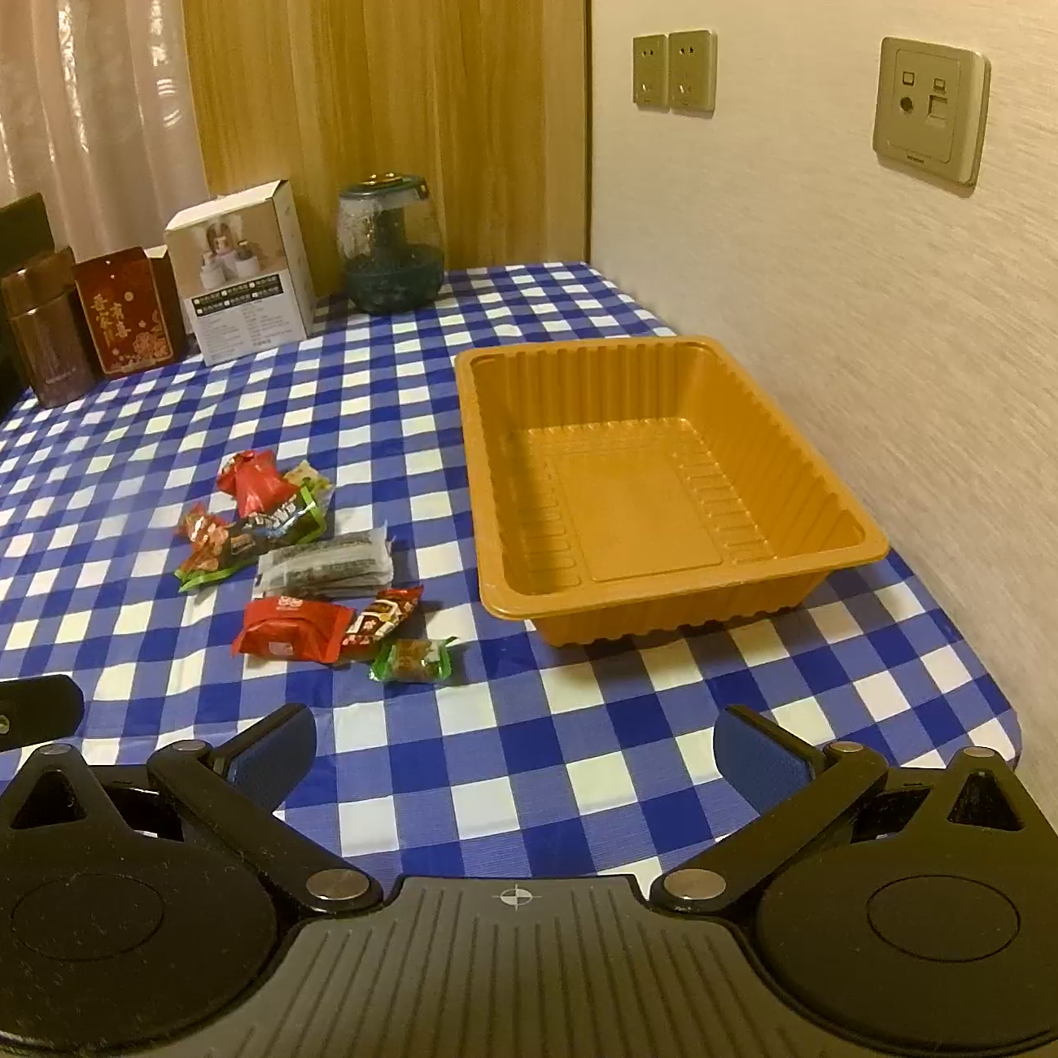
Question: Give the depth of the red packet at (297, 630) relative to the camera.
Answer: 320 millimetres.

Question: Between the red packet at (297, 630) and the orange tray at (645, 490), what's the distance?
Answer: 252 millimetres.

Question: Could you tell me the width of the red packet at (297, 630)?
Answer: 34 millimetres.

